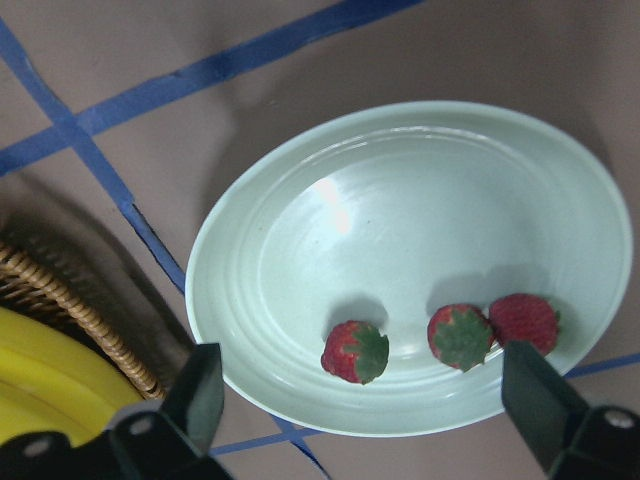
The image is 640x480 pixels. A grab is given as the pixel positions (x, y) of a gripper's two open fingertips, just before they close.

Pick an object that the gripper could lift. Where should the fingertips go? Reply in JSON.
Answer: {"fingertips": [[317, 334], [390, 362]]}

